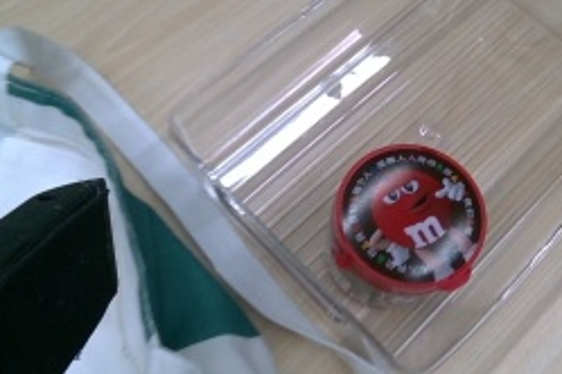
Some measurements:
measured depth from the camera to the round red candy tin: 20 centimetres
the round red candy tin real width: 6 centimetres
